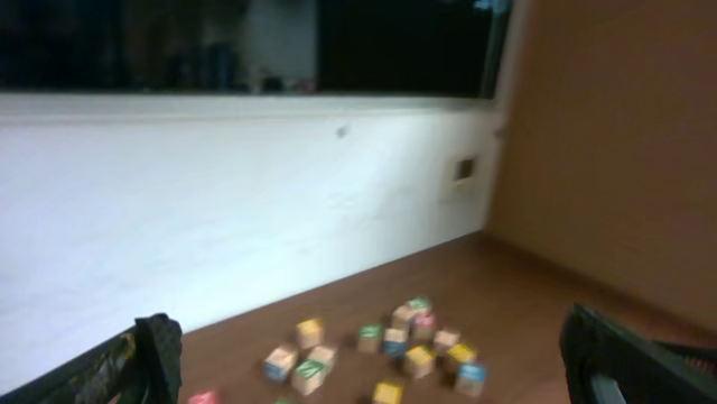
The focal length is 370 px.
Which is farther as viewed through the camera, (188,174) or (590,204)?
(590,204)

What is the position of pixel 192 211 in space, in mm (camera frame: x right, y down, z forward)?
(-259, 14, 564)

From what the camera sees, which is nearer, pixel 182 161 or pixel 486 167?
pixel 182 161

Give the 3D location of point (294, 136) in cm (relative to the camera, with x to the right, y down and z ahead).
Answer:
(-11.3, -11.6, 63.6)

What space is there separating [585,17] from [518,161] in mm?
376

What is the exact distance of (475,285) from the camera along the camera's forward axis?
0.850 metres

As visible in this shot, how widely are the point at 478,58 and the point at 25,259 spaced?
957 millimetres

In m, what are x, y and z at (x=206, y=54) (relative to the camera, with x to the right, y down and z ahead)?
(-0.221, -0.215, 0.525)

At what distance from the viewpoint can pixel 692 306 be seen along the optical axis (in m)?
0.765

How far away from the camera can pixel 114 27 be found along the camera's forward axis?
45.0 centimetres

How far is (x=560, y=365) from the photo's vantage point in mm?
624

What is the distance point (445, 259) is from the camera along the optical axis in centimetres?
95.7

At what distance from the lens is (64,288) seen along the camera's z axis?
0.487 meters

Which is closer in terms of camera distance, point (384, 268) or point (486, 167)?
point (384, 268)

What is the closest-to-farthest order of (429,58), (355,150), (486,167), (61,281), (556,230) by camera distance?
(61,281) < (355,150) < (429,58) < (556,230) < (486,167)

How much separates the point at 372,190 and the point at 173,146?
0.412 meters

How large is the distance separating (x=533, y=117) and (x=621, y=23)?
269 millimetres

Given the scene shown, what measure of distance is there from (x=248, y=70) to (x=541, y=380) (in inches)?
27.05

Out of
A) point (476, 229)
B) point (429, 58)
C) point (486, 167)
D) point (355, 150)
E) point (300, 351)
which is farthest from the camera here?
point (476, 229)

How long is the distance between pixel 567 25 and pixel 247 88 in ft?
2.553

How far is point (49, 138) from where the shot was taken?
43.0 centimetres

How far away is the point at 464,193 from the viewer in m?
1.043

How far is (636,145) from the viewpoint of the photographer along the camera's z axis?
79.3 centimetres
